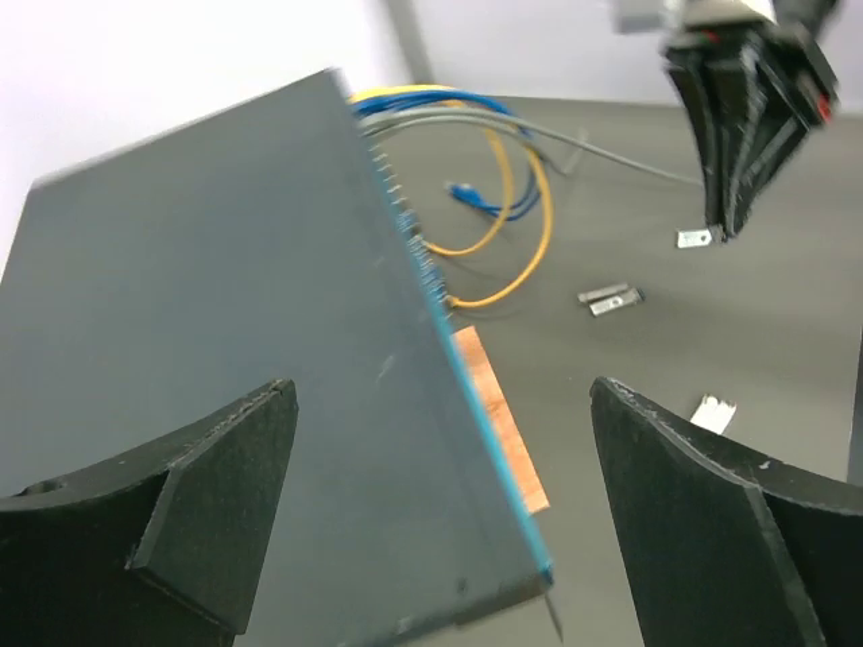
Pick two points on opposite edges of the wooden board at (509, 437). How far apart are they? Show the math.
Real span ~ 21.9 cm
Edges: (462, 329), (540, 508)
Span in pixels = sqrt((540 - 462)**2 + (508 - 329)**2) = 195 px
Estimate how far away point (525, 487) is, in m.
0.511
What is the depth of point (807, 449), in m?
0.474
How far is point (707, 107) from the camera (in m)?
0.328
